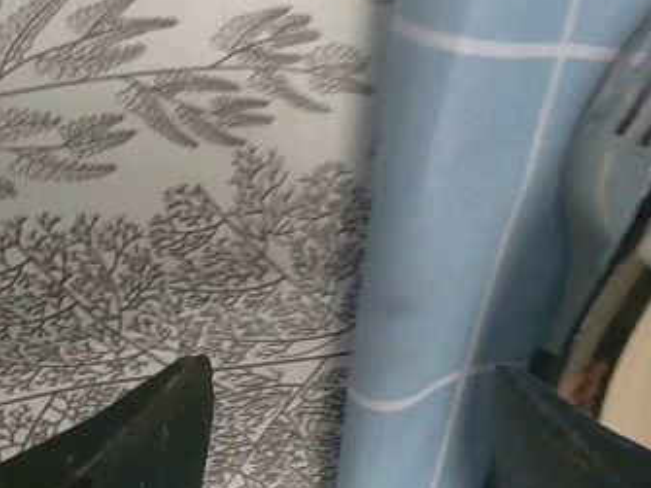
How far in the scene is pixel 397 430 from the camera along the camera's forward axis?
189mm

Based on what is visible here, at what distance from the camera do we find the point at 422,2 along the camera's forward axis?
14.5cm

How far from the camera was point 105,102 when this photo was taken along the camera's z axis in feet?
0.461

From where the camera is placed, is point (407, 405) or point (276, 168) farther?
point (407, 405)

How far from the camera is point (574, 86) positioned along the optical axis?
0.574ft

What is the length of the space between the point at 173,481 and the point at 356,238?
0.072 meters

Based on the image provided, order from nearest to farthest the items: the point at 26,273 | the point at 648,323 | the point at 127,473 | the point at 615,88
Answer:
the point at 127,473, the point at 26,273, the point at 615,88, the point at 648,323

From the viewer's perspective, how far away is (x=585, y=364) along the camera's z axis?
0.593 feet

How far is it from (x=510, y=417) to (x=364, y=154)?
6.3 centimetres

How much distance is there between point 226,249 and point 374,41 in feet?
0.170

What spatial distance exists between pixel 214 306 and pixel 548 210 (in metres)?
0.084

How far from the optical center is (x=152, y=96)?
0.468 ft

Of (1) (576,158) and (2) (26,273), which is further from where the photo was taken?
(1) (576,158)

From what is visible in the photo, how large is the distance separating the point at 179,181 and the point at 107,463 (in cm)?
7.1

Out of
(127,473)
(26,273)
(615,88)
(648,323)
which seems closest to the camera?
(127,473)

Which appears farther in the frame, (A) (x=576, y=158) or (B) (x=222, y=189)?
(A) (x=576, y=158)

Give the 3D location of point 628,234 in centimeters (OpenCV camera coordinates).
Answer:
(6.8, -0.2, 16.7)

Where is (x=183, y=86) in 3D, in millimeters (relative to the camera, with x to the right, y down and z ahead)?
(-26, -29, 144)

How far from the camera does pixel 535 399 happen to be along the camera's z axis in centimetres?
11.7

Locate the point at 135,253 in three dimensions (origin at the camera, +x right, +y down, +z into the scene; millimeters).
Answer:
(-38, 2, 155)

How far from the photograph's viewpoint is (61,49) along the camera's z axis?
0.134 metres

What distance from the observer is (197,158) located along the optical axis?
5.94 inches

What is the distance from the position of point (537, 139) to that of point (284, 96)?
0.199 feet
